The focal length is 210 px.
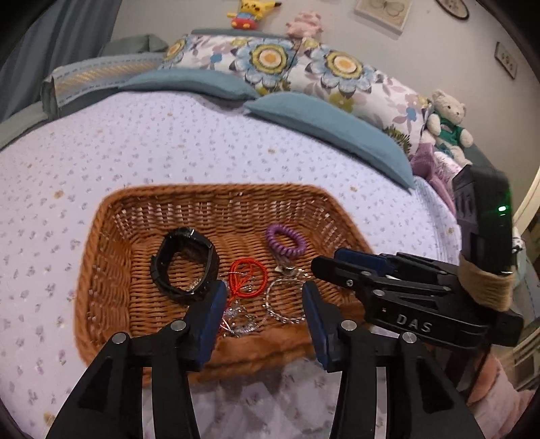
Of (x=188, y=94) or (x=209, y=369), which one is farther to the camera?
(x=188, y=94)

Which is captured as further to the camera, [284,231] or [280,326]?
[284,231]

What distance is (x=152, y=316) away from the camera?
0.158 metres

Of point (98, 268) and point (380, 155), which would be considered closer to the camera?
point (98, 268)

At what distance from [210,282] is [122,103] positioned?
807mm

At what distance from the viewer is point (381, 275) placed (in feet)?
0.540

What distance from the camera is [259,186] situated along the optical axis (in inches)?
9.74

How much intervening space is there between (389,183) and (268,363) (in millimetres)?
638

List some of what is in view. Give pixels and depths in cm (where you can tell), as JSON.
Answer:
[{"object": "lilac flowered bedspread", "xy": [169, 142], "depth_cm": 41.9}, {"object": "brown wicker basket", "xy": [203, 191], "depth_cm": 21.9}, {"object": "black watch", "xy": [189, 238], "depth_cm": 17.2}, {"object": "red cord bracelet", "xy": [232, 280]}, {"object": "purple coil bracelet", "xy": [285, 252]}, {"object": "teddy bear", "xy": [449, 118]}]

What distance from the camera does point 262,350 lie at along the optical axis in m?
0.122

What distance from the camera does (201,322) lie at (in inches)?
3.21

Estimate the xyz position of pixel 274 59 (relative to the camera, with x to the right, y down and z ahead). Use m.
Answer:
(0.038, -0.750, 0.680)

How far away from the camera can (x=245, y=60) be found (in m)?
0.672

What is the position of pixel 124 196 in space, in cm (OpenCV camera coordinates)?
(-15.0, -3.7, 18.2)

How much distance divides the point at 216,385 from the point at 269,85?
3.127 feet

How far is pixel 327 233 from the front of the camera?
265mm

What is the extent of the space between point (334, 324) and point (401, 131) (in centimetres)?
89.4

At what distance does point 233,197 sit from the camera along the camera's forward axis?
0.779 feet
